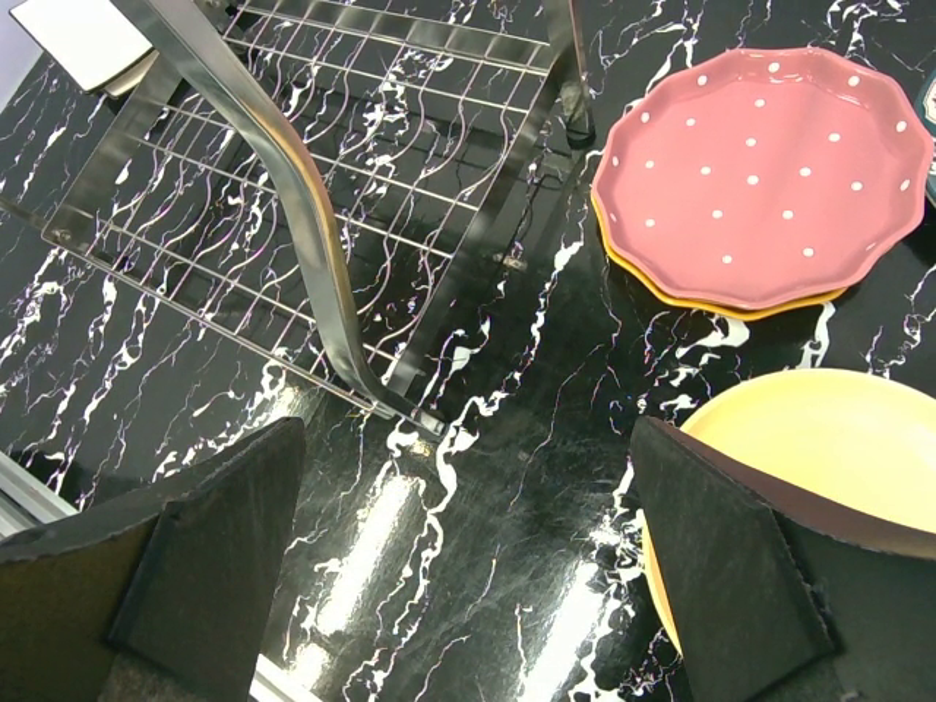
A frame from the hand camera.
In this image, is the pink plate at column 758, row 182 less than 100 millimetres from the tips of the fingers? nope
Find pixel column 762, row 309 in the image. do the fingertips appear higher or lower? lower
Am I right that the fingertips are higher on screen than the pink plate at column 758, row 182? nope
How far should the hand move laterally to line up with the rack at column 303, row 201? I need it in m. left 0.060 metres
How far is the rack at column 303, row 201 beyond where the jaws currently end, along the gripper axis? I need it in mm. 97 millimetres
